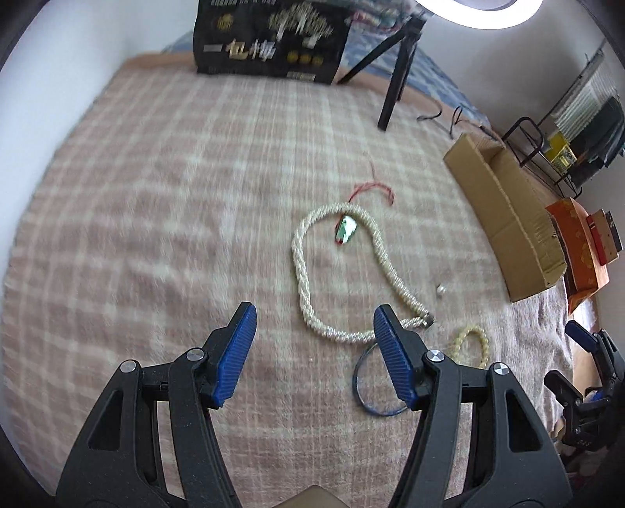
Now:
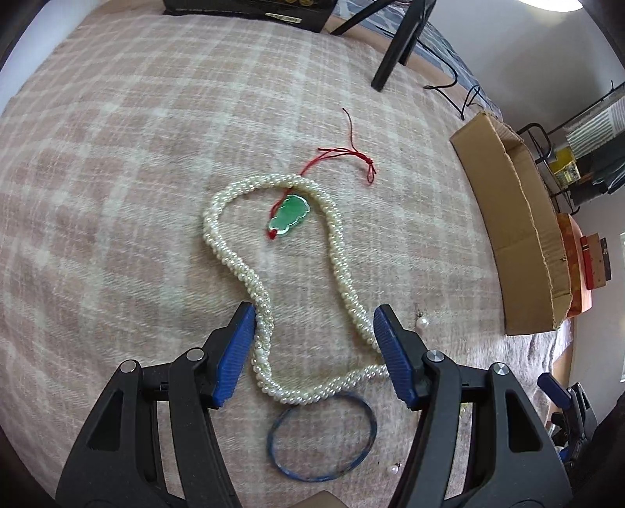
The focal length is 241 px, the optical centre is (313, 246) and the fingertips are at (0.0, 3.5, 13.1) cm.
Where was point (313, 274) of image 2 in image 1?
[368, 264]
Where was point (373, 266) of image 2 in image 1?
[402, 255]
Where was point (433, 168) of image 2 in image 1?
[432, 185]
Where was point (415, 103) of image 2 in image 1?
[412, 135]
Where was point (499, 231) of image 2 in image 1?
[490, 223]
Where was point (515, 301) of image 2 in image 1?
[512, 273]
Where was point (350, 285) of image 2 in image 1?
[391, 267]
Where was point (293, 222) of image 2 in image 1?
[349, 234]
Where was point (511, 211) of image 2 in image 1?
[495, 205]
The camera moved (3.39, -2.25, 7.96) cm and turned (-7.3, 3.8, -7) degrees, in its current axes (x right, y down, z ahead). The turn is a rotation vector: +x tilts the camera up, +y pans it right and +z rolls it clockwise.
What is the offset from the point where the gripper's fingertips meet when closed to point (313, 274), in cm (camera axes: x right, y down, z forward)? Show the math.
Same point in image 1: (368, 264)
Lens distortion: small
Without the rotation = (368, 264) rotated by (7.3, -3.8, 7) degrees = (351, 239)
Disparity in x = 351 - 313 = 38 px
Pixels from centre = 351 - 313 = 38 px
Depth = (focal length * move right - pixels from centre * move ahead) / disparity = (241 * 3.39 - 38 * 7.96) / 38 = (816.99 - 302.48) / 38 = 514.51 / 38 = 13.5 cm
Right of the camera = (x - centre x) * depth / focal length = (313 - 313) * 13.5 / 241 = 0.0 cm
Down from the camera = (y - centre y) * depth / focal length = (274 - 246) * 13.5 / 241 = 1.6 cm
From the fingertips = (right, down, depth) - fingertips = (0.0, 1.6, 13.5) - (0.0, 3.5, 13.1) = (0.0, -1.9, 0.4) cm
Between the fingers? maybe
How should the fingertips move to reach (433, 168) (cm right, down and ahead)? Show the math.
Same point in image 1: (432, 185)
Lens distortion: too large to triangulate
Depth ~ 20.7 cm
Right of the camera ~ 11.8 cm
Down from the camera ~ -7.7 cm
From the fingertips = (right, down, depth) - fingertips = (11.8, -7.7, 20.7) - (0.0, 3.5, 13.1) = (11.8, -11.2, 7.6) cm
Between the fingers? no
